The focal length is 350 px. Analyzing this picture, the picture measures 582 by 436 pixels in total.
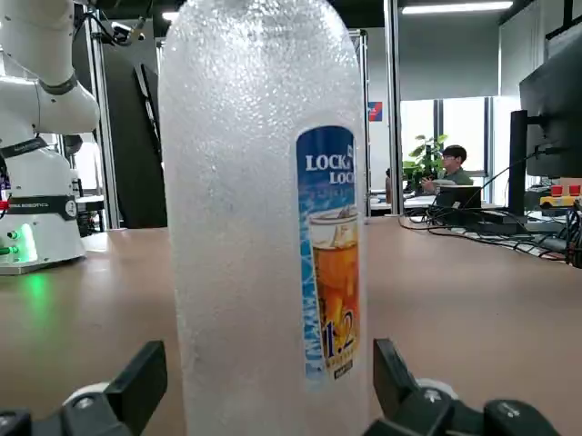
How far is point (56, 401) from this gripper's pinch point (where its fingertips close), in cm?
21.5

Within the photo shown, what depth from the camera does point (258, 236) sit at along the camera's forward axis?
127mm

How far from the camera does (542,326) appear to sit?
35.1 centimetres

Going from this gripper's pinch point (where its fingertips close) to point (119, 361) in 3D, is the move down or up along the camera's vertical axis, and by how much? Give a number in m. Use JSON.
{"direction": "down", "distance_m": 0.074}

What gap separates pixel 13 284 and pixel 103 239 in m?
0.539

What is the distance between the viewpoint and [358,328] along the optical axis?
154mm

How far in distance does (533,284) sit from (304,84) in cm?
50.6

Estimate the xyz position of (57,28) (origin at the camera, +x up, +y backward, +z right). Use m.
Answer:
(0.348, -0.636, -0.426)

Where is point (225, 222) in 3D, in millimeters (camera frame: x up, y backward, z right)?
(-1, -128, -24)

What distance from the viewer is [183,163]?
0.131m

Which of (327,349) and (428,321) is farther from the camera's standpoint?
(428,321)

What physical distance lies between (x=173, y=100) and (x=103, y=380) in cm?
26.2

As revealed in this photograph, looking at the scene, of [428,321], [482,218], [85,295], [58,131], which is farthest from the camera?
[482,218]

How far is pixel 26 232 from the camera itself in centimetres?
68.2

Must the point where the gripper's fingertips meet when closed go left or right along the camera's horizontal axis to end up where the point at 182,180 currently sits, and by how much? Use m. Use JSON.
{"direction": "left", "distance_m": 0.033}

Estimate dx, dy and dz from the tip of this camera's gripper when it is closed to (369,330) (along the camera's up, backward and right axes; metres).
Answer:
(-0.060, -0.208, 0.089)

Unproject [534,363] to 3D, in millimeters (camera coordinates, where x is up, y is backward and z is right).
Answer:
(-117, -284, 197)

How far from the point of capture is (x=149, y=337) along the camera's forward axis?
0.366 m

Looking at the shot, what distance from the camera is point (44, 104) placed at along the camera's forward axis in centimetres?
68.5

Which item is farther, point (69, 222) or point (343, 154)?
point (69, 222)

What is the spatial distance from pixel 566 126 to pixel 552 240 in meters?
0.321

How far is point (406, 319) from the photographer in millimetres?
386

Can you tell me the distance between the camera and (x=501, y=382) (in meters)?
0.259

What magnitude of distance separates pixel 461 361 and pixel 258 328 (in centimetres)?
23.6

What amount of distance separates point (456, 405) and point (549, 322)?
34.7 centimetres

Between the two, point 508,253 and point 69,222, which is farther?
point 69,222

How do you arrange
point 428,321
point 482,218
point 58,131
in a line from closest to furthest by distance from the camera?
point 428,321, point 58,131, point 482,218
